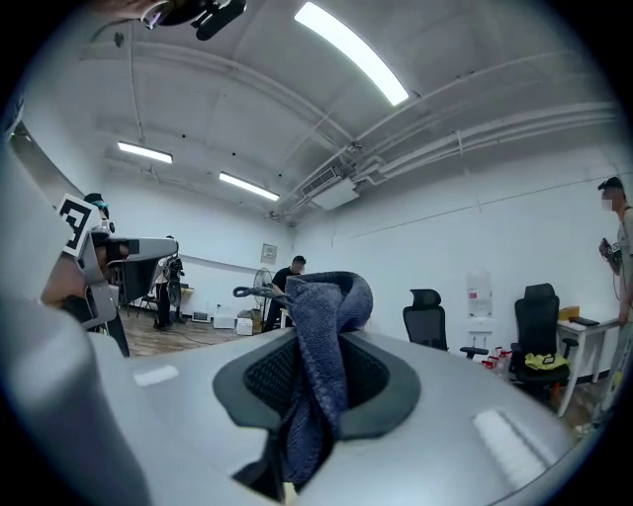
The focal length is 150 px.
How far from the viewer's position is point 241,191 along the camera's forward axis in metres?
3.48

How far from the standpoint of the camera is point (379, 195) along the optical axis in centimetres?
255.2

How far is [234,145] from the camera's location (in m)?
2.29

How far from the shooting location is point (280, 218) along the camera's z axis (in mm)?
4499

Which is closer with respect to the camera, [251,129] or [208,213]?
[251,129]

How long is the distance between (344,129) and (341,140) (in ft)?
0.90

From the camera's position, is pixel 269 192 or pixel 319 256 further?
pixel 319 256

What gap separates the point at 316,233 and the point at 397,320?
2.73 meters

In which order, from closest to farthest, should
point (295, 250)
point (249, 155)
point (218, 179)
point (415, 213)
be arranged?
1. point (415, 213)
2. point (249, 155)
3. point (218, 179)
4. point (295, 250)

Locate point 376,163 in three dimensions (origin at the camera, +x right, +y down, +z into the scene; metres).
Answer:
(0.946, -1.353, 1.993)

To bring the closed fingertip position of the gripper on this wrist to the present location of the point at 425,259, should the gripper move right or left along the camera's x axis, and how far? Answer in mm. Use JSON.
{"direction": "right", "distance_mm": 1511}

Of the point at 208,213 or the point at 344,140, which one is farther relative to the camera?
the point at 208,213

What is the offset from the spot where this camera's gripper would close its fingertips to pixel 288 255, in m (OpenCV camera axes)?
(-0.847, 0.073, 4.661)

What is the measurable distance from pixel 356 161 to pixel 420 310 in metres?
2.48

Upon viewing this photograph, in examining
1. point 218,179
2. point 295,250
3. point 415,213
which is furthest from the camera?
point 295,250

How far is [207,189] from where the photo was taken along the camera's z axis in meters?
3.21

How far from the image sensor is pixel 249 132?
2.07 m

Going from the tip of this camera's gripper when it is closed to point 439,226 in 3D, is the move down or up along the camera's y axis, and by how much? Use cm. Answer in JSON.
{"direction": "up", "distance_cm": 38.9}

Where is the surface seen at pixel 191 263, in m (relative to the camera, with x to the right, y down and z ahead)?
(-3.064, 0.294, 3.077)

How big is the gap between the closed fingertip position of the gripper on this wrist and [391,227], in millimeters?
2528

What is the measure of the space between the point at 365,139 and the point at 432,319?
2724 millimetres

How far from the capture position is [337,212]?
133.39 inches

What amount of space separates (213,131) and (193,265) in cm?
301.1

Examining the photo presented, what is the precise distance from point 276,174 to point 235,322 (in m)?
3.60

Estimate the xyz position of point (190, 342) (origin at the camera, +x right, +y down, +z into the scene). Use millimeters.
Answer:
(-2033, 1491, 1781)

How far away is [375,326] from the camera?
2.10 metres

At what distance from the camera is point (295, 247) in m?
4.64
